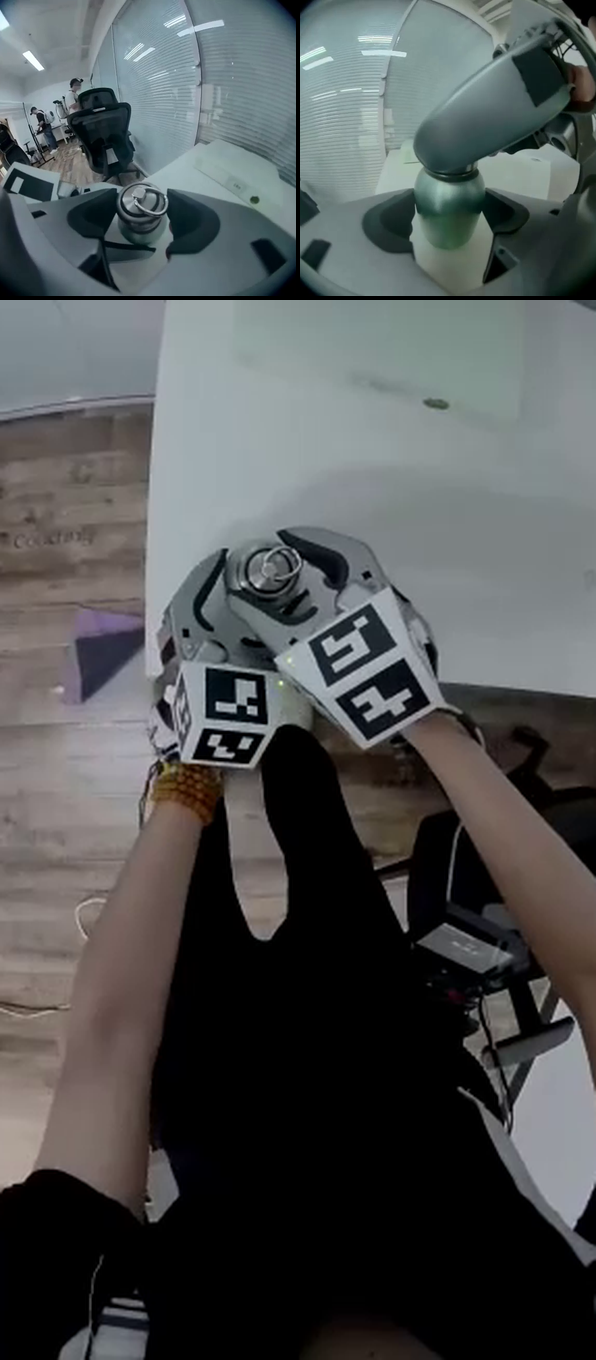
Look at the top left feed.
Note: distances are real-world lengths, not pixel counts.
* **range the spot at (221,156) to the spot at (78,130):** 80.9 centimeters
* **Distance (the spot at (72,141), the spot at (204,100)):** 391.4 centimeters
* **nearest to cam (the spot at (72,141)|the spot at (78,130)):** The spot at (78,130)
* **the spot at (102,105) camera depth:** 51.3 centimeters
* **distance camera to the spot at (204,100):** 36.7 centimeters
* **the spot at (122,109) vs the spot at (149,127) nearer:** The spot at (122,109)
* **the spot at (221,156) distance to camera:** 23.5 centimeters
